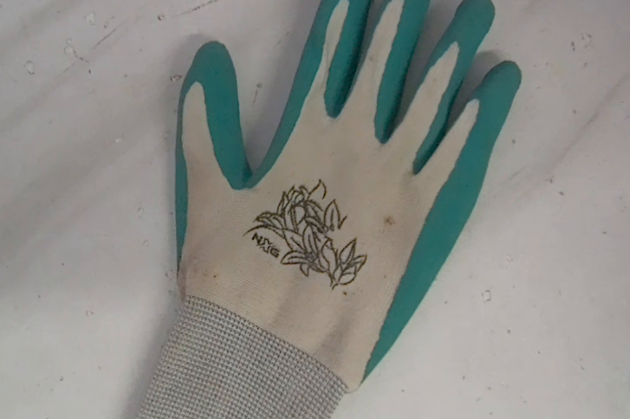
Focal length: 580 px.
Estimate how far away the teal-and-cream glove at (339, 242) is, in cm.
22.8
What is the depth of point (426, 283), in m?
0.23
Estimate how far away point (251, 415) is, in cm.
23.2
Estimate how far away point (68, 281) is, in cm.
24.9
